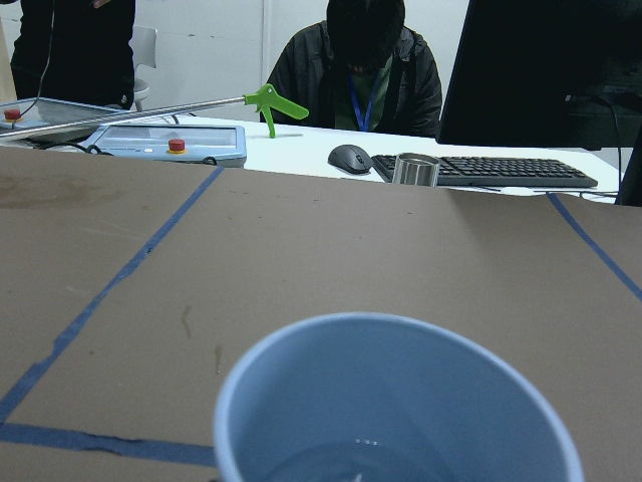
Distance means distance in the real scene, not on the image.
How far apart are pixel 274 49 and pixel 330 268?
2141mm

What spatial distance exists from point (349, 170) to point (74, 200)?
55.4cm

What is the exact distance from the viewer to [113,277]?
33.6cm

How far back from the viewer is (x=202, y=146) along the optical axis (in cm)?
88.4

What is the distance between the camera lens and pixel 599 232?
484 mm

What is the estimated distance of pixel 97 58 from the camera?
149.7cm

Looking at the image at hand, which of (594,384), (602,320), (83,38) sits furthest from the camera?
(83,38)

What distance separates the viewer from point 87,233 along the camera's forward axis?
393mm

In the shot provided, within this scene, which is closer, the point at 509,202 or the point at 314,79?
the point at 509,202

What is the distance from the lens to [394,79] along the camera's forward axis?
1347mm

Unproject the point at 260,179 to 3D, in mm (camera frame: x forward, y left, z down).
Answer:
(546, 73, -71)

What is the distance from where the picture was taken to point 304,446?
197 millimetres

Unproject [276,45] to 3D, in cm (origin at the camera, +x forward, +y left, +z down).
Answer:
(226.5, 22.4, -94.6)

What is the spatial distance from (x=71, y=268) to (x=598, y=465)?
0.351m

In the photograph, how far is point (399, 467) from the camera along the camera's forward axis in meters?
0.198

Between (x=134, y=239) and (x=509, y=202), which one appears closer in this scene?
(x=134, y=239)

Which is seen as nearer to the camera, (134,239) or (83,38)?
(134,239)

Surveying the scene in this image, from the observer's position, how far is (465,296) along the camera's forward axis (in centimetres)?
35.1

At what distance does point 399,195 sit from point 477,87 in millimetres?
183

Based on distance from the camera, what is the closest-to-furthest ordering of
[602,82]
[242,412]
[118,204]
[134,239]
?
[242,412] → [134,239] → [118,204] → [602,82]

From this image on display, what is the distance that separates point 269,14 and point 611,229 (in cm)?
209.1

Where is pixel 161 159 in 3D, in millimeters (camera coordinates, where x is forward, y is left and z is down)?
(809, 281, -140)

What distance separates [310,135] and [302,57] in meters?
0.342
